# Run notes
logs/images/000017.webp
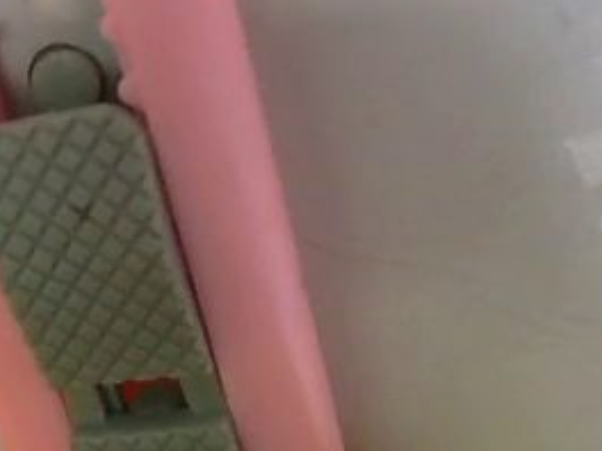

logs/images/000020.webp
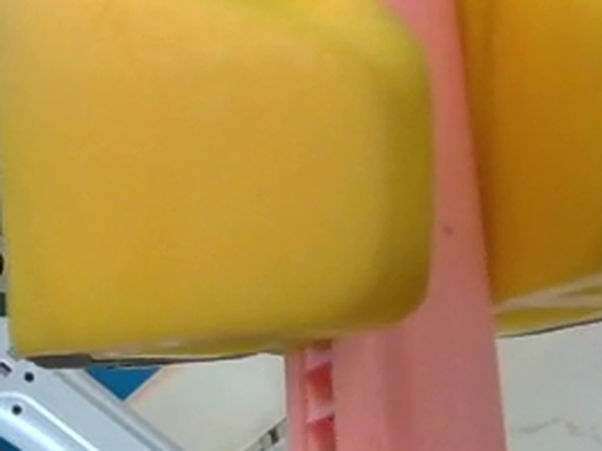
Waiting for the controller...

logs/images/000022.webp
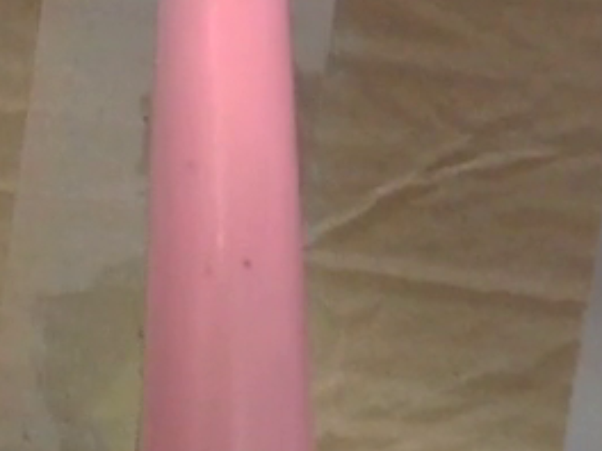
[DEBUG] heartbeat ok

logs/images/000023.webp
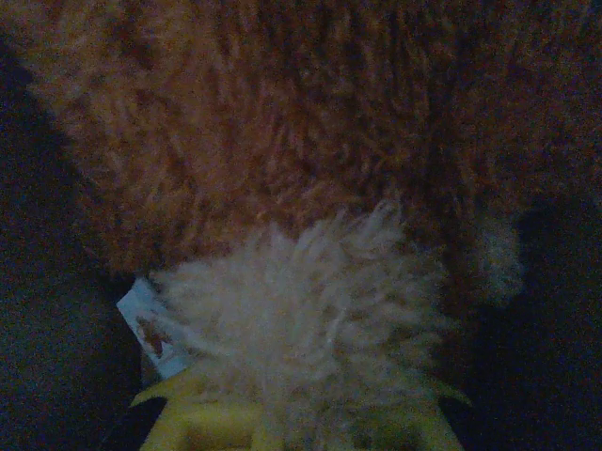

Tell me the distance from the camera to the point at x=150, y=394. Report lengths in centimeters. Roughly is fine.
7
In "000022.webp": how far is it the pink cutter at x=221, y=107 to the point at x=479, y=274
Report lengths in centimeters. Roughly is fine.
9
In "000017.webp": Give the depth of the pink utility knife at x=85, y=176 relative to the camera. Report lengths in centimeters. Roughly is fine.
6
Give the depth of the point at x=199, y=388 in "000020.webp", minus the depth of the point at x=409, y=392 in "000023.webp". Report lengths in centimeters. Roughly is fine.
78
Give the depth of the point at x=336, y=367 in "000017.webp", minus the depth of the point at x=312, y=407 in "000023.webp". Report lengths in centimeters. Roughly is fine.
2
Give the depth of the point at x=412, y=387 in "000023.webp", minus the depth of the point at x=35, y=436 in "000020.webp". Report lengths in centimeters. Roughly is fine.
-41
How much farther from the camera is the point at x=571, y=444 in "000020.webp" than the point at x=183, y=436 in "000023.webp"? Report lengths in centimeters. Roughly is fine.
56
